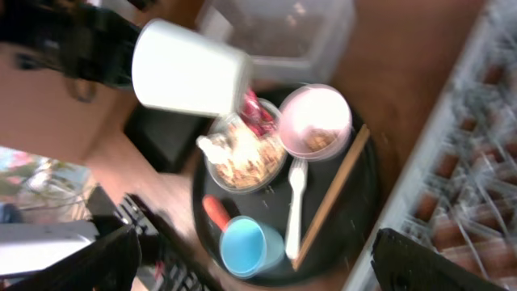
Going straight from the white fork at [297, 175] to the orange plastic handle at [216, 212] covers 16.7 cm.
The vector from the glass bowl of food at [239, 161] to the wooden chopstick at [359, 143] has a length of 22.0 cm.
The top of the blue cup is 7.5 cm above the tabletop.
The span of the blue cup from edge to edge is 9.8 cm.
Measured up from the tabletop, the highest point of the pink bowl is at 5.3 cm.
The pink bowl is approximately 11.8 cm in width.
